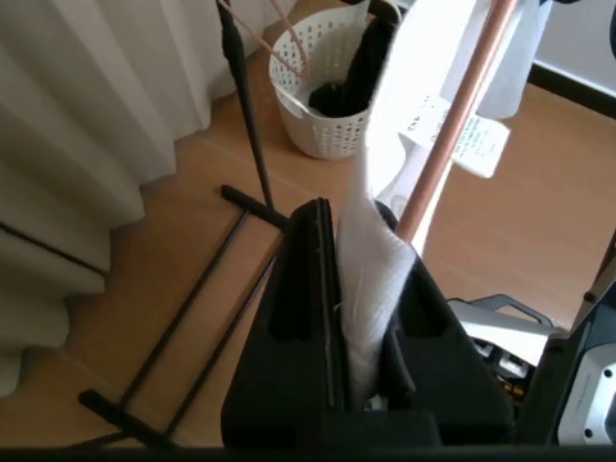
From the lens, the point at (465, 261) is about 1.346 m away.
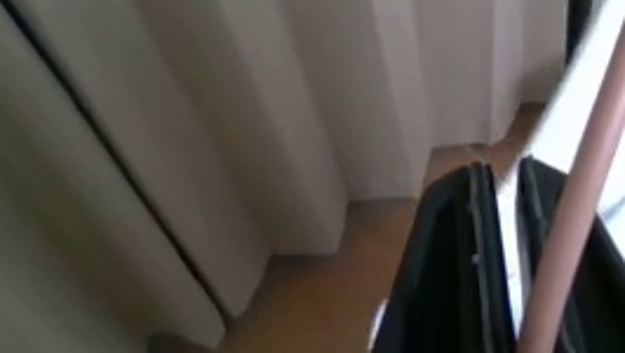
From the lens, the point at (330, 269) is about 1.429 m away.
